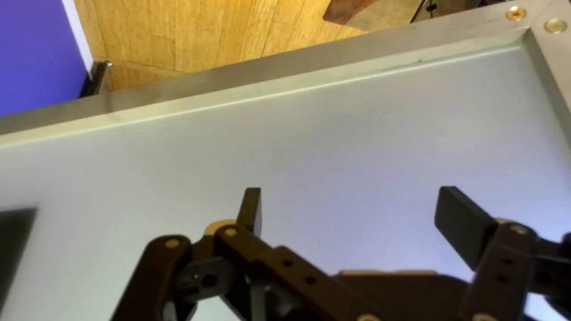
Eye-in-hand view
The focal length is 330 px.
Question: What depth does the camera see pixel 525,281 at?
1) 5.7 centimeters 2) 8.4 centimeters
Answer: 2

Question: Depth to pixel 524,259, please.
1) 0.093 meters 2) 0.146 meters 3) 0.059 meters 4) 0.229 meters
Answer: 1

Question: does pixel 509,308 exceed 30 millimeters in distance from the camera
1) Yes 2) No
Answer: 1

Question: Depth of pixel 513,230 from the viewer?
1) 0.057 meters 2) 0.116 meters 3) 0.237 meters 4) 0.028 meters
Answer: 2

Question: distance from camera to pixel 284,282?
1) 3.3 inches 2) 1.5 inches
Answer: 1

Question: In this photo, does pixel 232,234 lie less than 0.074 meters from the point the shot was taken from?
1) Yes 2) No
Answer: 2

